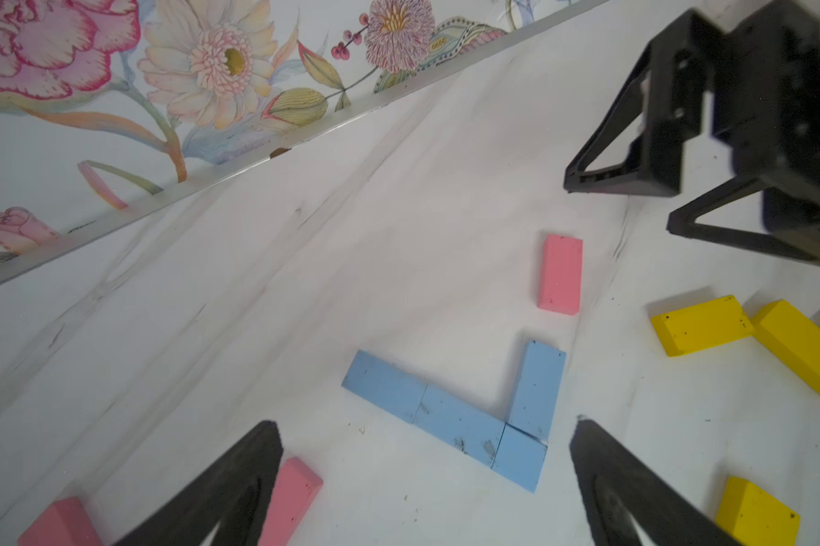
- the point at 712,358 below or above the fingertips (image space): above
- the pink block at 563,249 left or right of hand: right
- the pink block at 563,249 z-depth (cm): 26.2
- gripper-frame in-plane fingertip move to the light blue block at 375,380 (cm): 4.0 to the left, then 8.8 down
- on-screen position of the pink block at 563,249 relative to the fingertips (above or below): above
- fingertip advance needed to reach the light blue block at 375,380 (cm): 10.8
